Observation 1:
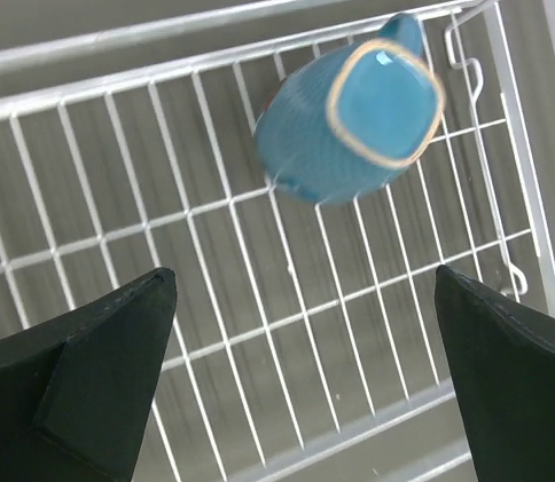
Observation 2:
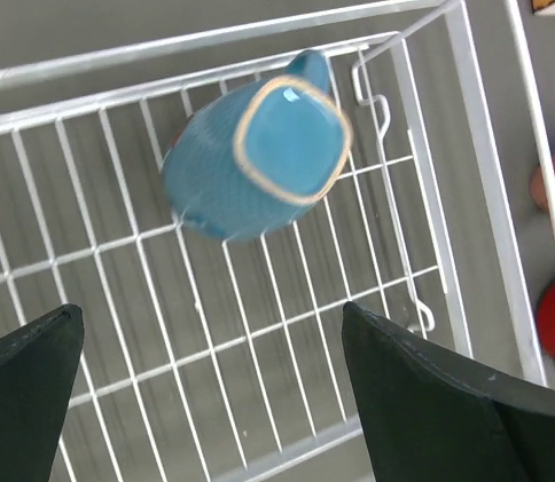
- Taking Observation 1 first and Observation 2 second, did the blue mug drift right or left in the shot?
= left
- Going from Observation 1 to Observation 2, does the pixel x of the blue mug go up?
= no
